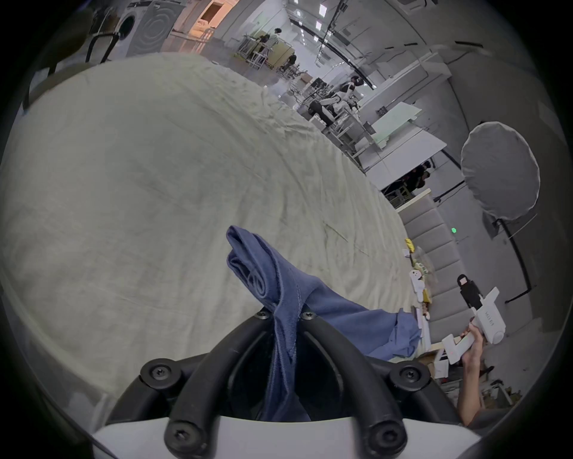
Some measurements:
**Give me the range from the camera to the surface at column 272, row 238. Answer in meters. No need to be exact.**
0.27

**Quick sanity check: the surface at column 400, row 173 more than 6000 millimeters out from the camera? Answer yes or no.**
No.

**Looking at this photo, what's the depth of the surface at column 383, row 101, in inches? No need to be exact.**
152

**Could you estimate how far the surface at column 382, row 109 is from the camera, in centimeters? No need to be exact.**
405

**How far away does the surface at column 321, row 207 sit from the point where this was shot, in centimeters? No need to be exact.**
43

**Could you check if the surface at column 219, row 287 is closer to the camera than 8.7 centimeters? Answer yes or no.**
No.

